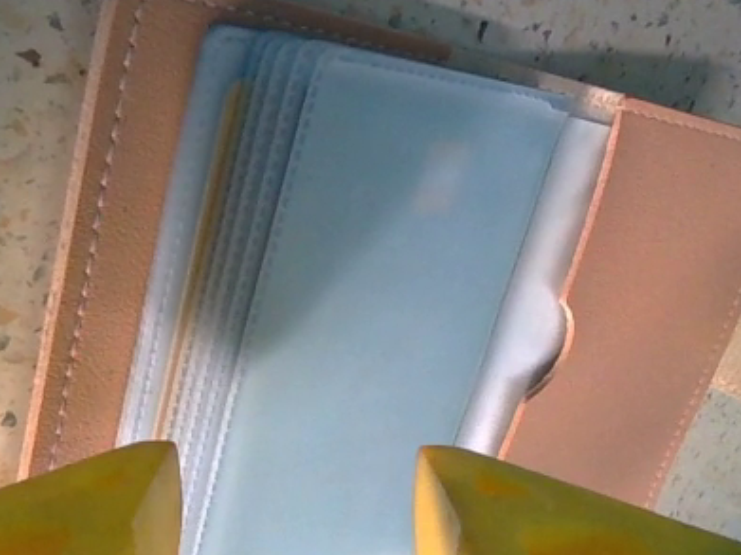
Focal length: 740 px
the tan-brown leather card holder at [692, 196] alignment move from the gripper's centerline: 8.2 cm right; 0.7 cm up
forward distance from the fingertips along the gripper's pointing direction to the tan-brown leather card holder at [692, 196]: 7.1 cm
